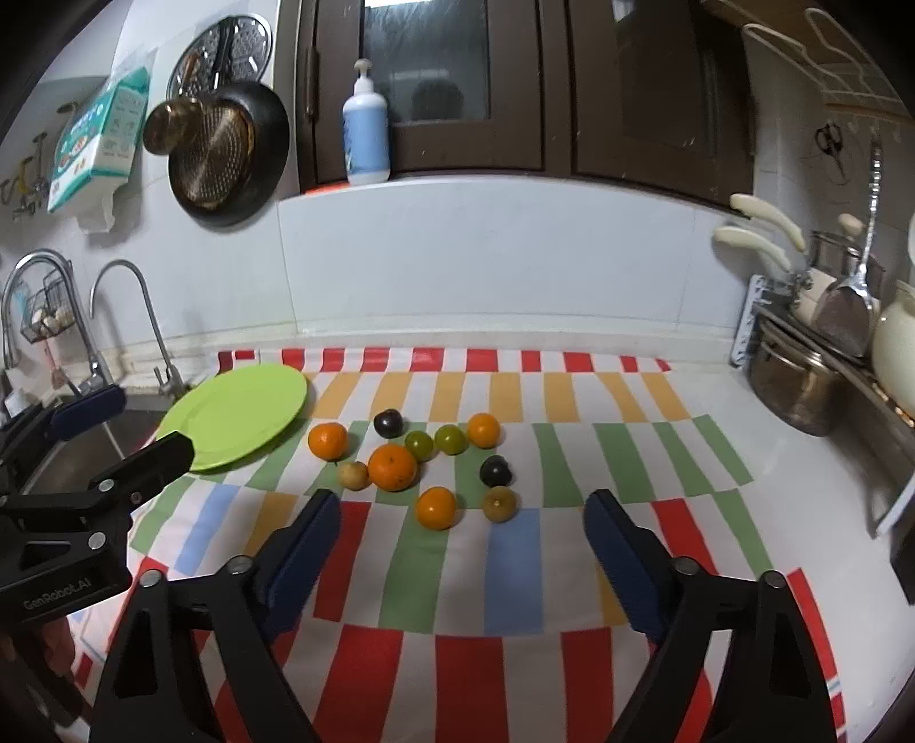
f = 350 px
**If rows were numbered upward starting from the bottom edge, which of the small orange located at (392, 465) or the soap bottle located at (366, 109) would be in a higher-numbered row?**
the soap bottle

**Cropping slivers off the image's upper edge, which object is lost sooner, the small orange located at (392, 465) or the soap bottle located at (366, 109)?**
the soap bottle

